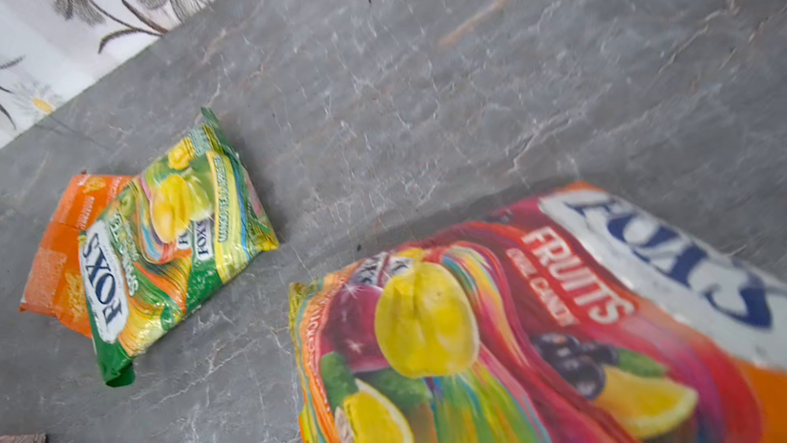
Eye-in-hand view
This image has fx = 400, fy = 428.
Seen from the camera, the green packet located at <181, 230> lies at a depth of 261 mm.
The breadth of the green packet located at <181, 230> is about 148 mm.
